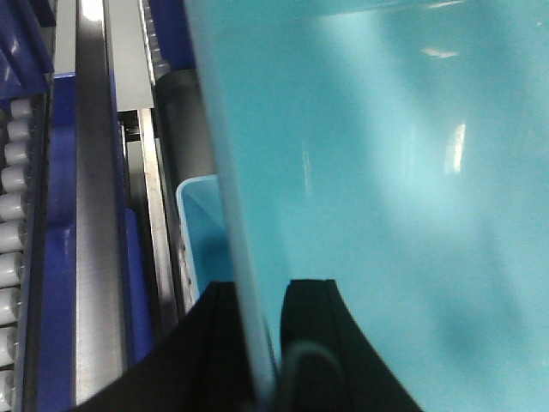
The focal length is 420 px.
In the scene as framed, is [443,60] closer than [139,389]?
No

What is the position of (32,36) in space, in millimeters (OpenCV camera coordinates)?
(-261, -170, 481)

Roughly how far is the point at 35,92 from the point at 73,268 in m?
0.282

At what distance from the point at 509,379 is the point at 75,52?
0.519m

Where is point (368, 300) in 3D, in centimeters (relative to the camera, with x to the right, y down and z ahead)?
(4.6, 5.1, 19.0)

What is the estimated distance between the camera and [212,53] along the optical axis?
20.4 centimetres

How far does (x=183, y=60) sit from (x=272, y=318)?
41.5 cm

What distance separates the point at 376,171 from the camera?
0.656 feet

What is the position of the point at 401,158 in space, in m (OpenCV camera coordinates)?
(0.065, -0.014, 0.202)

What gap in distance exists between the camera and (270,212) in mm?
190

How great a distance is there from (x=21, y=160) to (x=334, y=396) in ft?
1.615

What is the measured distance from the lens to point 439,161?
0.203m

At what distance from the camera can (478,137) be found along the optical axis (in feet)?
0.679

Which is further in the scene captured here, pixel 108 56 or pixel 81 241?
pixel 108 56

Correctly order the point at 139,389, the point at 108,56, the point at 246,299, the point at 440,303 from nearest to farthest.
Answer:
the point at 139,389 → the point at 246,299 → the point at 440,303 → the point at 108,56

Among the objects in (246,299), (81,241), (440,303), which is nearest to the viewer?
(246,299)

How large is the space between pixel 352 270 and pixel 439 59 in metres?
0.114

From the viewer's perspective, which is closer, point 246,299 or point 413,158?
point 246,299

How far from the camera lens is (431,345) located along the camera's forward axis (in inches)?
7.35

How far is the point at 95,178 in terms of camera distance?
15.70 inches

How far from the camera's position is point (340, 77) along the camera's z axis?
0.685 feet

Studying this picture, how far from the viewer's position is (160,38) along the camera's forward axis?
0.505 m

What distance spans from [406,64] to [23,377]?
0.374 meters
